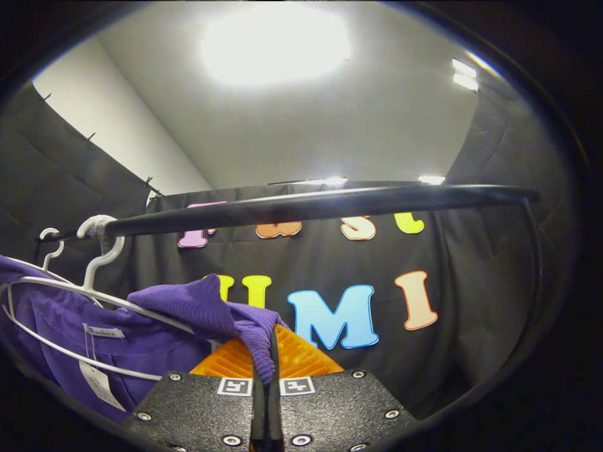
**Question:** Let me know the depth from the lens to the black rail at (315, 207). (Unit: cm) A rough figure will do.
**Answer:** 11

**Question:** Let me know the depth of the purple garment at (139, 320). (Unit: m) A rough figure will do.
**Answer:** 0.12

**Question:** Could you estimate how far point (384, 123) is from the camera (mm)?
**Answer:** 1906

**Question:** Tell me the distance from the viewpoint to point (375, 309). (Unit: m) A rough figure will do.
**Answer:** 0.73

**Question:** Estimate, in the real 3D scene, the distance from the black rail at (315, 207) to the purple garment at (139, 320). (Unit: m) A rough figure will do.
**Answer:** 0.19

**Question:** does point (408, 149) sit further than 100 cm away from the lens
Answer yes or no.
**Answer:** yes

